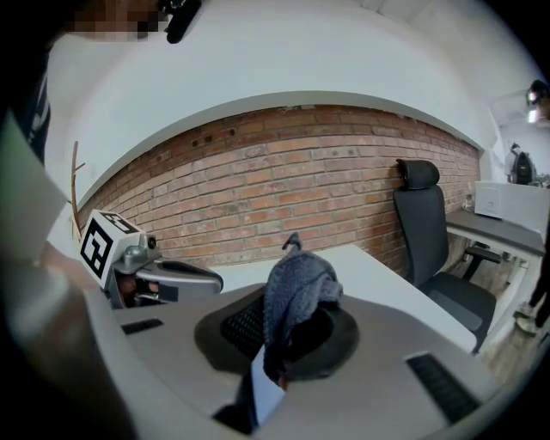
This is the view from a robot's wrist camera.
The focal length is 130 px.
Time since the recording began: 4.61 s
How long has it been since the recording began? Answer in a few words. 4.61 s
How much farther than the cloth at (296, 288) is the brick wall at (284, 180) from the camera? ~48.2 cm
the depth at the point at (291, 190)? ~55.6 cm
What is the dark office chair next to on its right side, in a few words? A desk with a dark top
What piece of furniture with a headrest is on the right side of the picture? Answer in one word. Chair
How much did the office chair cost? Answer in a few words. Can't tell from the photo
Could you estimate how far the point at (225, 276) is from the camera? ~52.1 cm
